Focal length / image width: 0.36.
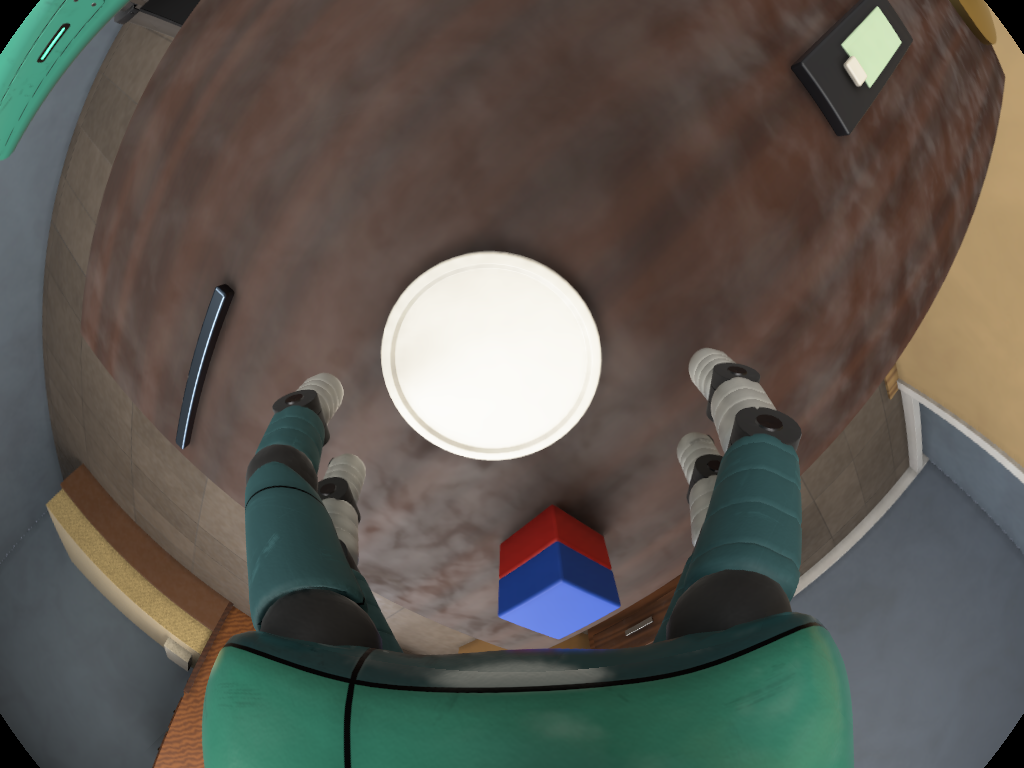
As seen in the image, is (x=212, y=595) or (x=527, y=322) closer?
(x=527, y=322)

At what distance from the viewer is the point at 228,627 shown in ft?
5.529

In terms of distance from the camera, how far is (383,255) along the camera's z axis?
0.507ft

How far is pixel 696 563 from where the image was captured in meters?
0.047

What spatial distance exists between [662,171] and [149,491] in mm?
2728

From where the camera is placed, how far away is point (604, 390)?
0.598ft

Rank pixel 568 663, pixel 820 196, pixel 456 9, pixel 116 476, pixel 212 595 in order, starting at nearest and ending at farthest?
pixel 568 663 < pixel 456 9 < pixel 820 196 < pixel 116 476 < pixel 212 595

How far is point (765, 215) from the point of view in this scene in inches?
5.63

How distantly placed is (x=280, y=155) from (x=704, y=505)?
0.233 meters

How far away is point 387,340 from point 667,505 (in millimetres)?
195

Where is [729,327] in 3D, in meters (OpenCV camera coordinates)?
(0.114, -0.030, 0.168)

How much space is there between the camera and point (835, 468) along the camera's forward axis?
1.301m

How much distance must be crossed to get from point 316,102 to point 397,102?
43 mm

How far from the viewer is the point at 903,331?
164 mm

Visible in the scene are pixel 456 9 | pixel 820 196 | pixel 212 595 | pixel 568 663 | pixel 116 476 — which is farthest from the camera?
pixel 212 595

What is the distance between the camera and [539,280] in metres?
0.153

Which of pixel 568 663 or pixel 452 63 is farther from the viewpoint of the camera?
pixel 452 63

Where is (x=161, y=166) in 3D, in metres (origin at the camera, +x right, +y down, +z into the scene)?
(-0.215, -0.133, 0.121)

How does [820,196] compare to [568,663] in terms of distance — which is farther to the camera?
[820,196]

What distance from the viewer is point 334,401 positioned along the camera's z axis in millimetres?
120

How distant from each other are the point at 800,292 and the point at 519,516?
21.6 cm

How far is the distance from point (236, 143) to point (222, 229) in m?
0.048

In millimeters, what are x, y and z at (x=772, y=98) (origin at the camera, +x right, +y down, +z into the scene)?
(136, -149, 115)
